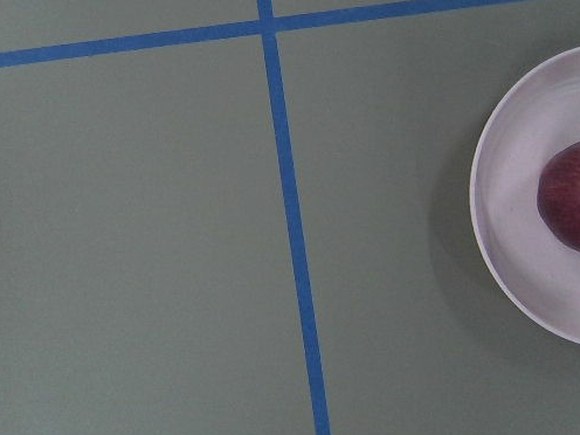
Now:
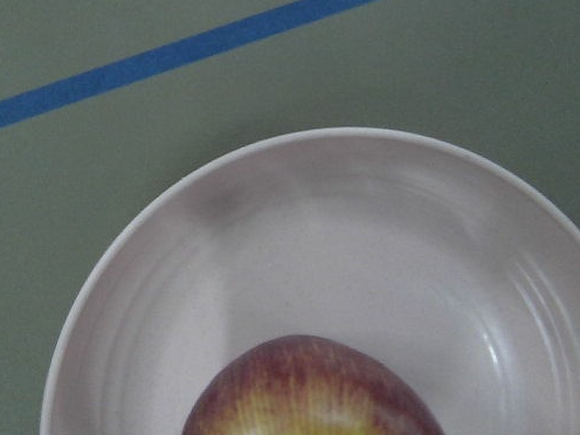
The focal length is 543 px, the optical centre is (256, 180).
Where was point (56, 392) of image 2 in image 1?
[477, 145]
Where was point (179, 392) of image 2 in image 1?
[515, 166]
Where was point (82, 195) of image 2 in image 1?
[476, 60]
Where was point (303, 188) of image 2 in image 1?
out of view
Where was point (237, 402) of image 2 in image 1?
out of view
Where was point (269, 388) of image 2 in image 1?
out of view
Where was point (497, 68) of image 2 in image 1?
out of view
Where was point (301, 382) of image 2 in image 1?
out of view
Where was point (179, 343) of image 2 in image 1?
[520, 142]
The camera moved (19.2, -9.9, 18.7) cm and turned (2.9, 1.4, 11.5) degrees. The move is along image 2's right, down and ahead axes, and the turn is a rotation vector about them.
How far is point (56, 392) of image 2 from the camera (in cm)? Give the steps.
Same point in image 1: (477, 145)
Lens distortion: small
Without the rotation = (477, 145) rotated by (-2.9, -1.4, -11.5) degrees = (452, 131)
Shift in x = 452 - 56 = 396 px
Pixels from centre = 452 - 256 = 196 px
Depth = (focal length × move right - pixels from centre × move ahead) / shift = (543 × 19.2 - 196 × 18.7) / 396 = (10425.6 - 3665.2) / 396 = 6760.4 / 396 = 17.1 cm
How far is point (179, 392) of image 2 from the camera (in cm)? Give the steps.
Same point in image 1: (515, 166)
Lens distortion: small
Without the rotation = (515, 166) rotated by (-2.9, -1.4, -11.5) degrees = (493, 144)
Shift in x = 493 - 179 = 314 px
Pixels from centre = 493 - 256 = 237 px
Depth = (focal length × move right - pixels from centre × move ahead) / shift = (543 × 19.2 - 237 × 18.7) / 314 = (10425.6 - 4431.9) / 314 = 5993.7 / 314 = 19.1 cm
